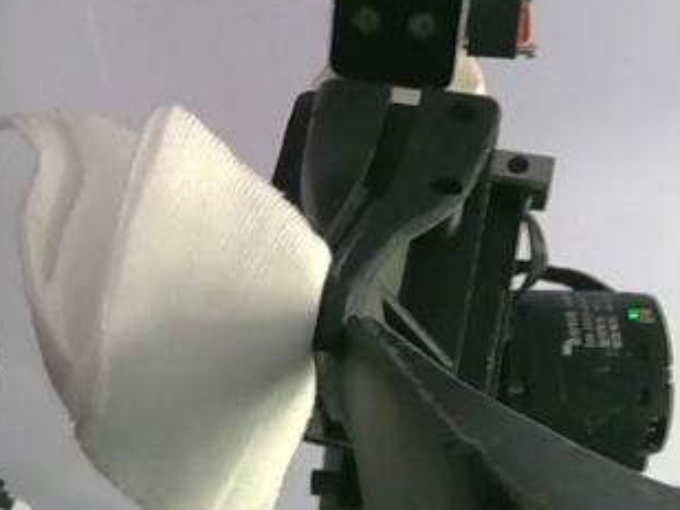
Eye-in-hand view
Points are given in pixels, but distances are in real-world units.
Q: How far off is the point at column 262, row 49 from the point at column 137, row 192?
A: about 556 millimeters
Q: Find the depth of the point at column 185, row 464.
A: about 135 millimeters
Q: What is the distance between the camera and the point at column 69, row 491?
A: about 787 millimeters
